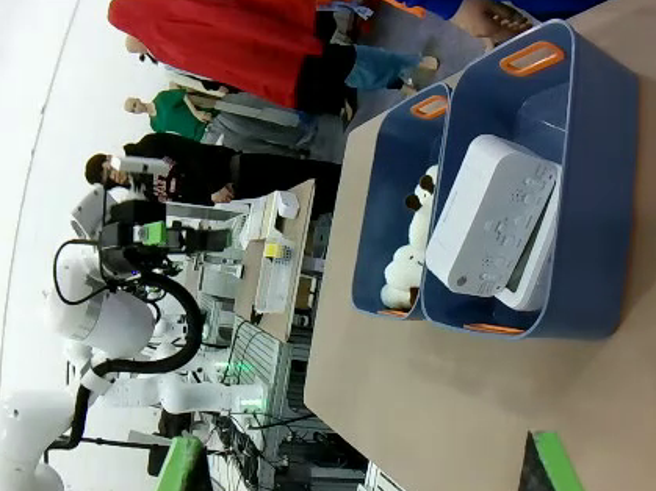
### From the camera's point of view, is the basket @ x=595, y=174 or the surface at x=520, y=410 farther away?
The surface at x=520, y=410

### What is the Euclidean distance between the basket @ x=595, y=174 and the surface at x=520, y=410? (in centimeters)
Around 25.4 cm

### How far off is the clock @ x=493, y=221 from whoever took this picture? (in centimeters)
Around 46.6 cm

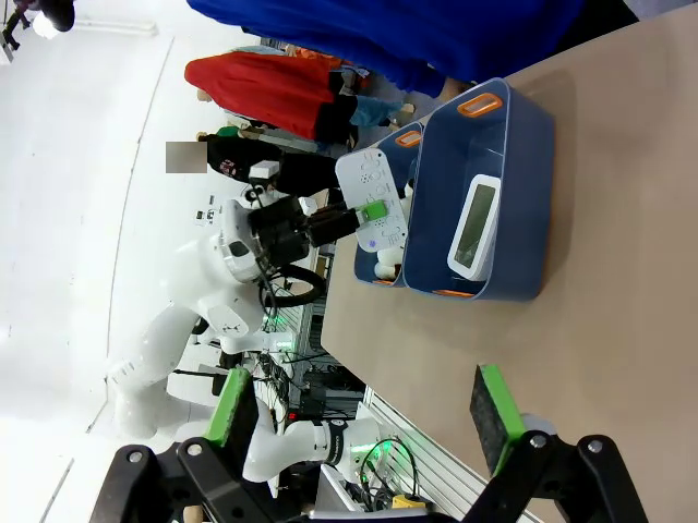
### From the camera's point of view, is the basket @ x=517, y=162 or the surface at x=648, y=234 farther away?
The basket @ x=517, y=162

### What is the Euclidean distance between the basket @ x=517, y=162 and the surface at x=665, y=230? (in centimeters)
Around 18.2 cm

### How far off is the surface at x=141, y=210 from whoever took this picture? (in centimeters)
Around 323.2 cm

